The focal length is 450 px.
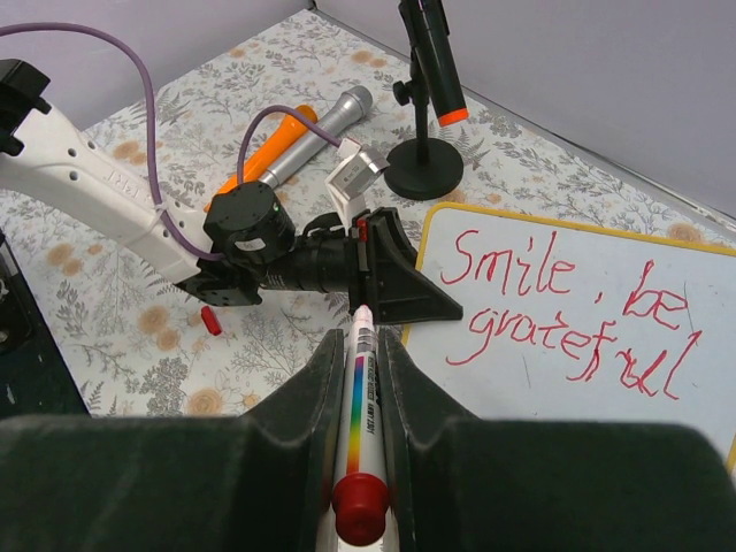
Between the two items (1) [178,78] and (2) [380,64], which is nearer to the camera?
(2) [380,64]

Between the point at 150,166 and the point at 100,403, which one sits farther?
the point at 100,403

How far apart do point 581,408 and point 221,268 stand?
1.198 ft

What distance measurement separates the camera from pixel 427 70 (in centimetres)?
46.9

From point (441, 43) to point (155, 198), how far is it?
31.7 centimetres

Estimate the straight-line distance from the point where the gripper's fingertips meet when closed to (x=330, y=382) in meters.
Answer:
0.052

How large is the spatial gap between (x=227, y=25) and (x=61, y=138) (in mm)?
698

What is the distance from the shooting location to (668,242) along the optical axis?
377mm

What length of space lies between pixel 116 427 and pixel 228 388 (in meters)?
0.515

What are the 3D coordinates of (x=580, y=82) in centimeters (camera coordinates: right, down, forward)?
(28.9, -27.1, 61.1)

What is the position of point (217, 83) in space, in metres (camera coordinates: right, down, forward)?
(-0.283, -0.372, 0.845)

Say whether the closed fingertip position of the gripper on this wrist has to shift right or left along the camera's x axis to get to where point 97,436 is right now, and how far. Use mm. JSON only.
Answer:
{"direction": "left", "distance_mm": 19}

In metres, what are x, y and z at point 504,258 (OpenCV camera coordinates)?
(0.125, -0.021, 0.416)

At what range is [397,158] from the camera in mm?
660

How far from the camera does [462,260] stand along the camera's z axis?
1.403 feet

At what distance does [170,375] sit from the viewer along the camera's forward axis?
0.534m

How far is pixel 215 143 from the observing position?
2.470ft

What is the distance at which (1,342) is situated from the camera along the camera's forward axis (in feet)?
1.903

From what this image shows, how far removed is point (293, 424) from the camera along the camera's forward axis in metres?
0.073

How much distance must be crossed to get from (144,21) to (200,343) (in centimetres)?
63.8

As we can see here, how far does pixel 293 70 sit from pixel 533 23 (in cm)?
43.2

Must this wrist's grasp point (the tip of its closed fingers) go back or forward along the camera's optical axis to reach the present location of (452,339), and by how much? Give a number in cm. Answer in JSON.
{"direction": "forward", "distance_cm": 28.7}

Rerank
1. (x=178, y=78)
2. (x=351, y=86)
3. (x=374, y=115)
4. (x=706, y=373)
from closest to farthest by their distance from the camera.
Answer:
(x=706, y=373), (x=374, y=115), (x=351, y=86), (x=178, y=78)

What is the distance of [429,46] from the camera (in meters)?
0.455

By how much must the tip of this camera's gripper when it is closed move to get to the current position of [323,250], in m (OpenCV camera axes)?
(-0.041, -0.048, 0.276)

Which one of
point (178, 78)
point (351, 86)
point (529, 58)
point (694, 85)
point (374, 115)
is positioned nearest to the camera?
point (694, 85)

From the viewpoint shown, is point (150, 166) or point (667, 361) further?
point (150, 166)
